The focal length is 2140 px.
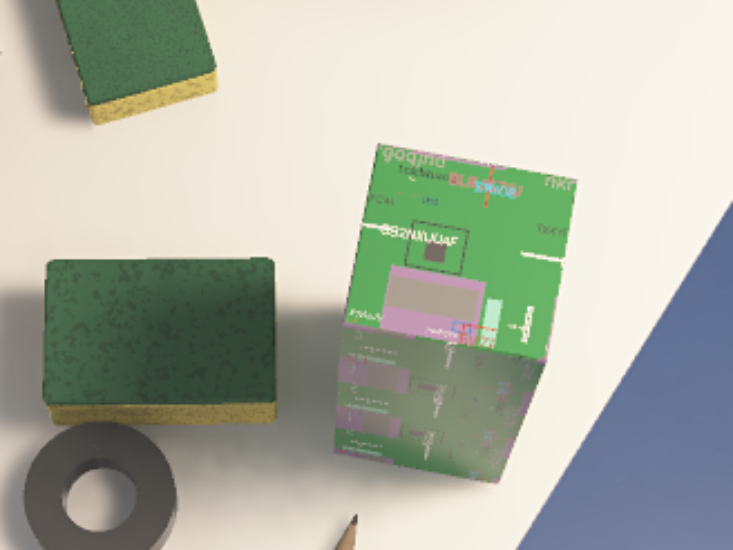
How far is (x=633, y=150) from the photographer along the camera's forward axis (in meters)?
0.983

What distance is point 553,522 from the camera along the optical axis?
180.0 cm

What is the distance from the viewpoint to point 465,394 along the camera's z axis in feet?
2.651

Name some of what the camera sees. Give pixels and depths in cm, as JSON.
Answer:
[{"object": "sponge", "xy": [128, 7], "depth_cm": 96.7}]

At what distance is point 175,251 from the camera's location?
0.961 meters

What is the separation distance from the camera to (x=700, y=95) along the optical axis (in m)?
0.993
